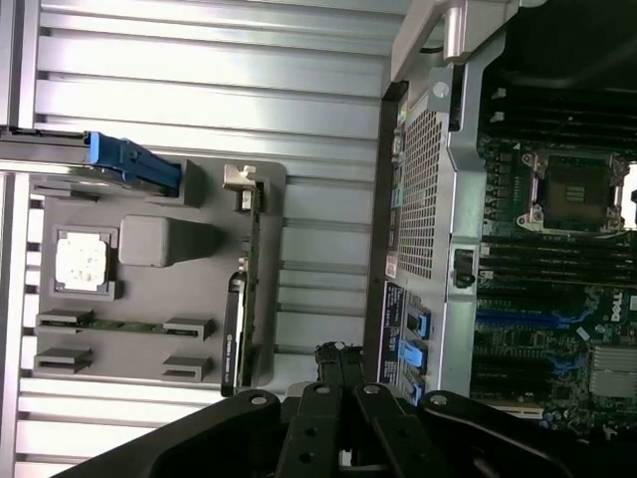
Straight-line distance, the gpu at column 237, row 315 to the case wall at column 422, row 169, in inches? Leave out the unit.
6.5
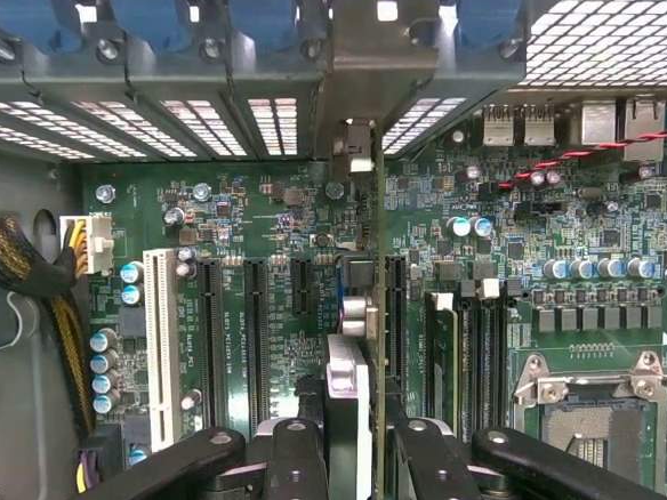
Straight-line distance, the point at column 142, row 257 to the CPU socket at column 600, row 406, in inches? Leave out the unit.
8.8
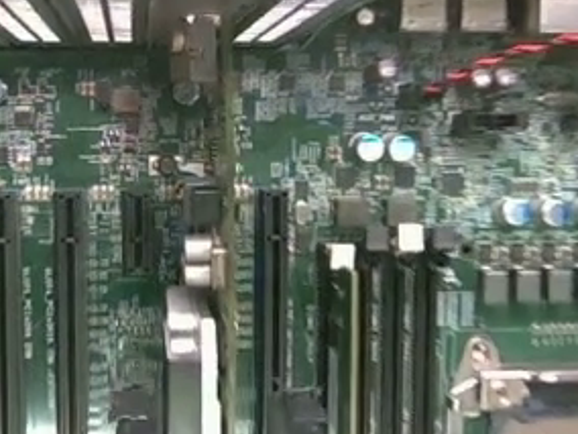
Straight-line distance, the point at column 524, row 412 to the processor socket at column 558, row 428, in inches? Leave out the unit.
0.5
